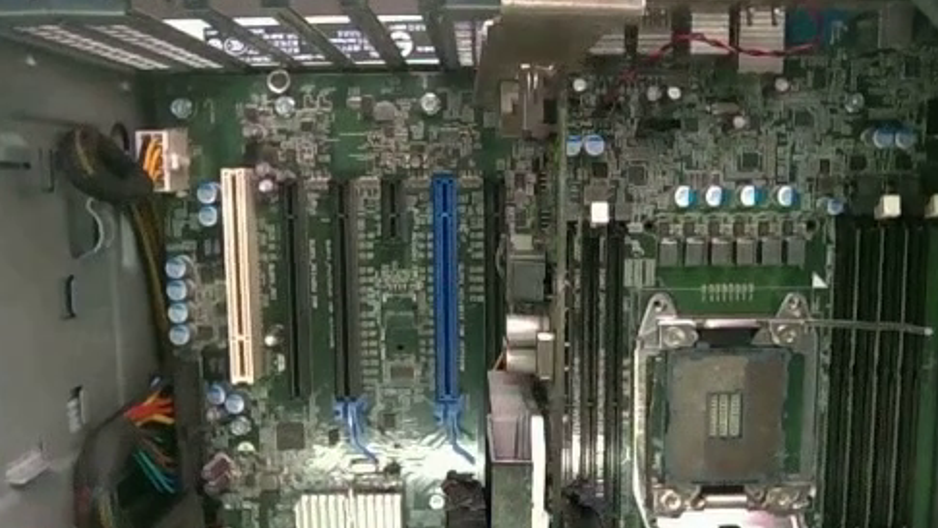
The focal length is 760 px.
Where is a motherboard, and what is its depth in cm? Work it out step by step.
Position in the image: (677, 267)
Edge pixels: (205, 397), (936, 321)
Span in the image = sqrt((936 - 205)**2 + (397 - 321)**2) = 735 px
Actual span ~ 30.5 cm
Distance = focal length * actual span / span in the image = 760 * 30.5 / 735 = 31.5 cm
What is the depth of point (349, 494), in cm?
32.1
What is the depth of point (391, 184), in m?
0.30
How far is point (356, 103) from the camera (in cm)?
30.6
